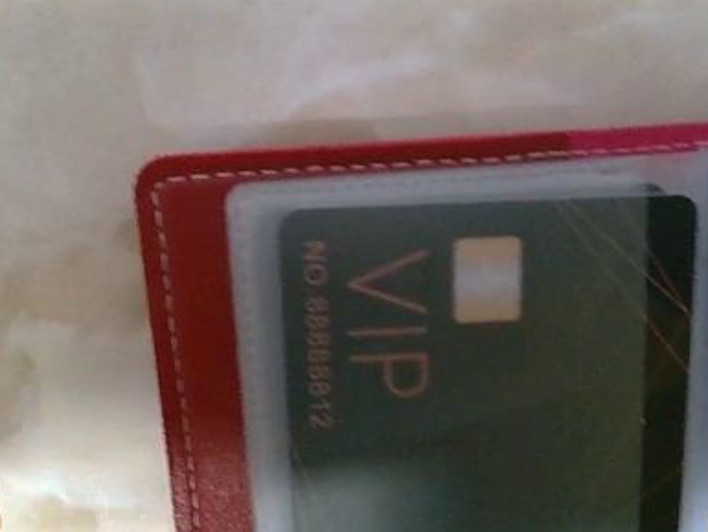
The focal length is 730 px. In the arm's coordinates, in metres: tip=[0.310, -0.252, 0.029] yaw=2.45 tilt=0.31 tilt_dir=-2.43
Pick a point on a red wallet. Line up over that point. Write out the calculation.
Red wallet: pixel (186, 393)
Going straight down, the gripper lands at: (352, 480)
Gap right in the picture ≈ -0.023 m
Gap up in the picture ≈ 0.011 m
Picture right, in the arm's axes = (cos(yaw), sin(yaw)) = (cos(2.45), sin(2.45)) = (-0.770, 0.638)
Picture up, in the arm's axes = (-sin(yaw), cos(yaw)) = (-0.638, -0.770)
Move = gap right × picture right + gap up × picture up = -0.023 × (-0.770, 0.638) + 0.011 × (-0.638, -0.770) = (0.011, -0.023) m
Target = tip + move = (0.310, -0.252) + (0.011, -0.023) = (0.321, -0.275) m
Length of the move = √(0.011² + (-0.023)²) = 0.025 m
Lined up before moving (within 0.02 m)? 0.025 ≥ 0.02, so no
